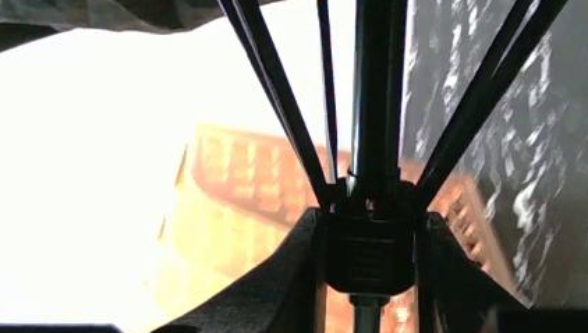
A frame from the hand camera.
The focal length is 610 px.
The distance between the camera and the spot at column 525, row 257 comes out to 488 mm.
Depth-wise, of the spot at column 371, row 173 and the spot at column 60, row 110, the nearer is the spot at column 371, row 173.
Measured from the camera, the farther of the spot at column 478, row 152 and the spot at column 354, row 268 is the spot at column 478, row 152.
